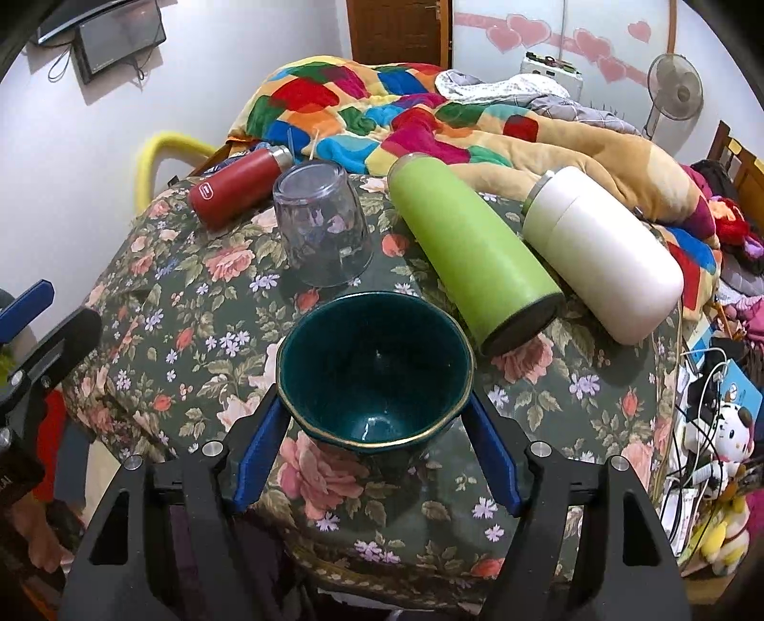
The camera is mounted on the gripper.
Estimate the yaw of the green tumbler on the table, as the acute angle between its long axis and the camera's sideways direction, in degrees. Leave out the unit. 70
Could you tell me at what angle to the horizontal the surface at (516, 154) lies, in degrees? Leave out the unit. 23
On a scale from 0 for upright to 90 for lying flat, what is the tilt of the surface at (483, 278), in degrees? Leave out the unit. 49
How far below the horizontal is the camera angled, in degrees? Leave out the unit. 58
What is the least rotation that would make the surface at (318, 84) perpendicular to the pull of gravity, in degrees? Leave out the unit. 29
